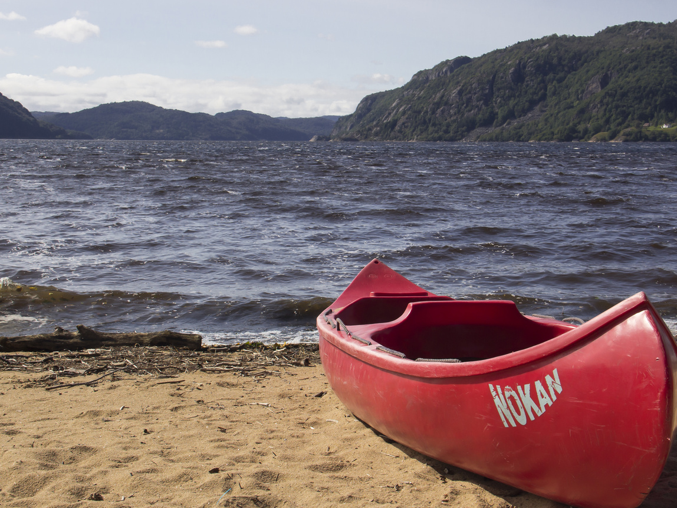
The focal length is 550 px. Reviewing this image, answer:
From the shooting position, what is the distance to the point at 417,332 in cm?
477

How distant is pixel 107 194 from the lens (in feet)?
74.2

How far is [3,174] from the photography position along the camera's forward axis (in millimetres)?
32244

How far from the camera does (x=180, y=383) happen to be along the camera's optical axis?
214 inches

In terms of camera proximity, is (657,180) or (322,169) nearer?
(657,180)

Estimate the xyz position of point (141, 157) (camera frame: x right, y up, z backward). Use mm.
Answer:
(-18803, 9260, -52733)

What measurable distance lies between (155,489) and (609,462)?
2.58 metres

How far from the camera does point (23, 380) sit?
538cm

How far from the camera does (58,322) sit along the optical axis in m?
8.00

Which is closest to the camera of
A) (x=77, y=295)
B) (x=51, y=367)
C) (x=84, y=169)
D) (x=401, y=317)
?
(x=401, y=317)

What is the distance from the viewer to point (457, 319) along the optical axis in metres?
4.77

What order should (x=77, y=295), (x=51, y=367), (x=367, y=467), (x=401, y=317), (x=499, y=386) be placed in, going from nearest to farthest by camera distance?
(x=499, y=386) → (x=367, y=467) → (x=401, y=317) → (x=51, y=367) → (x=77, y=295)

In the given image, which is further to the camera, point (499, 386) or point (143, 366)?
point (143, 366)

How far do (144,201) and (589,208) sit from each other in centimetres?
1598

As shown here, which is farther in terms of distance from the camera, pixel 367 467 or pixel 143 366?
pixel 143 366

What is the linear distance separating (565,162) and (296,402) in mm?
46149

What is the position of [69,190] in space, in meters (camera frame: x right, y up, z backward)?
(-11.62, 2.74, -24.05)

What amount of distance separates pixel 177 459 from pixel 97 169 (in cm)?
3598

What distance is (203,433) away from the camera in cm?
425

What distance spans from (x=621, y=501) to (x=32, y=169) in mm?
40809

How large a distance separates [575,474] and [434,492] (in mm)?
895

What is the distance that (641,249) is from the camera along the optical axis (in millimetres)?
12248

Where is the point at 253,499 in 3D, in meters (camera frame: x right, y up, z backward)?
(-0.50, -1.45, -3.26)
